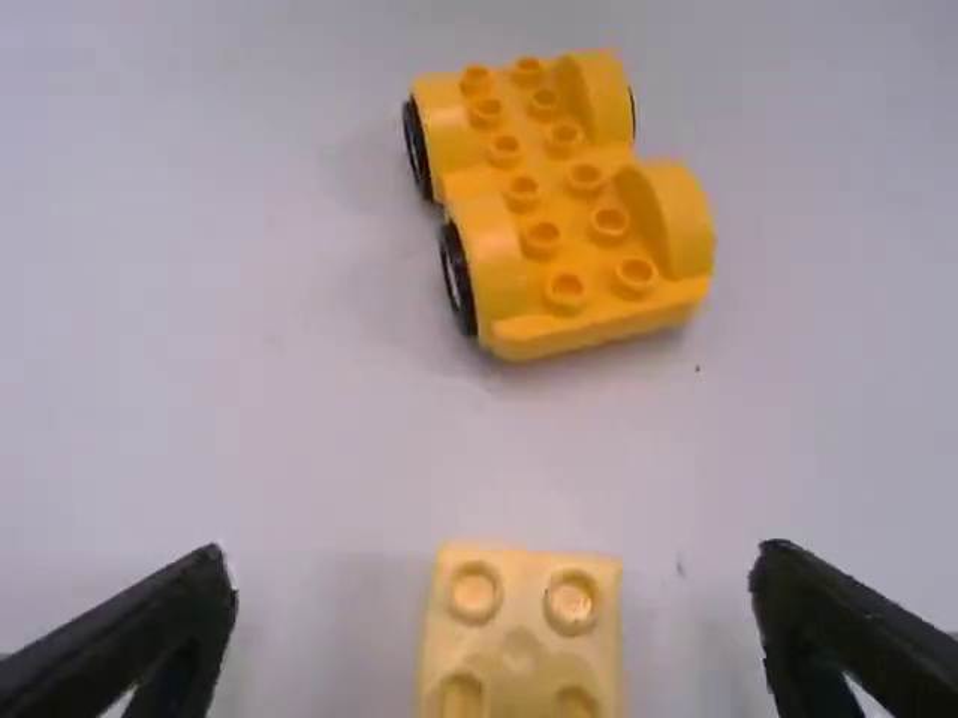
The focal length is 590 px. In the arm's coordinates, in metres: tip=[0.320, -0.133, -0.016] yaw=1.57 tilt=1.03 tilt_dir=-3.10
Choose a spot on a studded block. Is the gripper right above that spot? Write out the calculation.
Studded block: at (517, 645)
Where the gripper would land: (495, 578)
Offset right in the image ≈ 0.004 m
Offset up in the image ≈ -0.010 m
Image right, in the arm's axes = (cos(yaw), sin(yaw)) = (cos(1.57), sin(1.57)) = (0.001, 1.000)
Image up, in the arm's axes = (-sin(yaw), cos(yaw)) = (-1.000, 0.001)
Move = offset right * image right + offset up * image up = 0.004 * (0.001, 1.000) + (-0.010) * (-1.000, 0.001) = (0.010, 0.004) m
New position = tip + move = (0.320, -0.133) + (0.010, 0.004) = (0.330, -0.129) m
Distance to move = sqrt(0.010^2 + 0.004^2) = 0.011 m
Lined up (within 0.02 m)? 0.011 < 0.02, so yes
